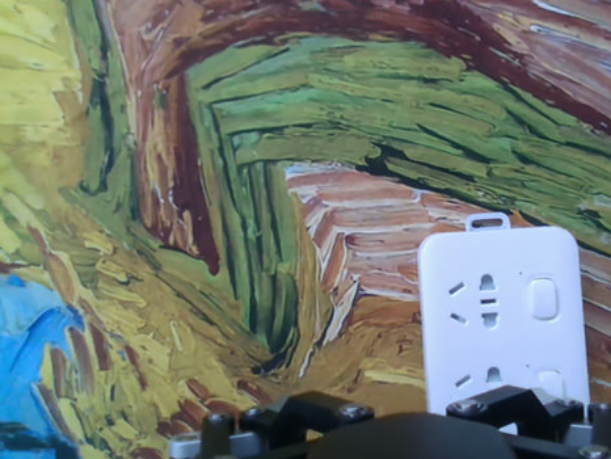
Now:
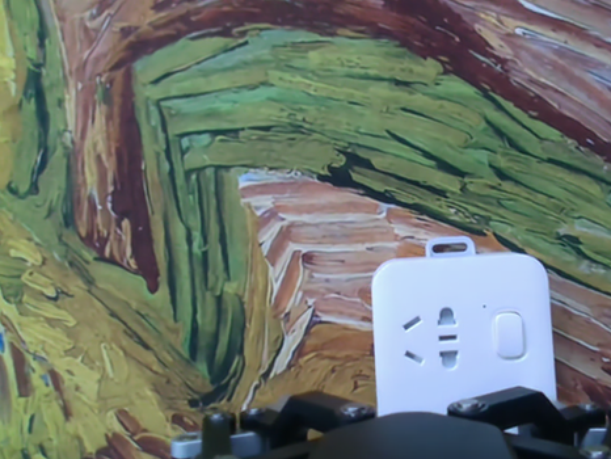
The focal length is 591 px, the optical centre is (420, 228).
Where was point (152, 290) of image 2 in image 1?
[214, 272]
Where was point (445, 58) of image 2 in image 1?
[467, 56]
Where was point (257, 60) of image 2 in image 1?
[298, 65]
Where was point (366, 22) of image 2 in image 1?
[395, 27]
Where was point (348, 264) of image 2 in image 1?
[387, 243]
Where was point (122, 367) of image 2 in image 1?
[190, 342]
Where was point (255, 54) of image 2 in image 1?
[295, 59]
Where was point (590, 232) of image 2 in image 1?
[608, 207]
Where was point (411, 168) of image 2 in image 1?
[440, 157]
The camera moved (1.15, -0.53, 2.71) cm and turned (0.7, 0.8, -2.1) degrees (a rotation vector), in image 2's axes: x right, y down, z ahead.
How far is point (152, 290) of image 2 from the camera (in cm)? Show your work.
Same point in image 1: (214, 272)
Lens distortion: small
With the camera's turn undone = (214, 272) rotated by (-0.7, -0.8, 2.1) degrees = (203, 272)
Shift in x = 203 - 152 = 51 px
Pixels from centre = 203 - 420 = -217 px
Depth = (focal length × move right - pixels from centre × move ahead) / shift = (591 × 1.15 - (-217) × 2.71) / 51 = (679.65 - (-588.07)) / 51 = 1267.72 / 51 = 24.9 cm
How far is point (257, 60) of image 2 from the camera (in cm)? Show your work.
Same point in image 1: (298, 65)
Lens distortion: small
With the camera's turn undone = (298, 65) rotated by (-0.7, -0.8, 2.1) degrees = (296, 68)
Shift in x = 296 - 257 = 39 px
Pixels from centre = 296 - 420 = -124 px
Depth = (focal length × move right - pixels from centre × move ahead) / shift = (591 × 1.15 - (-124) × 2.71) / 39 = (679.65 - (-336.04)) / 39 = 1015.69 / 39 = 26.0 cm
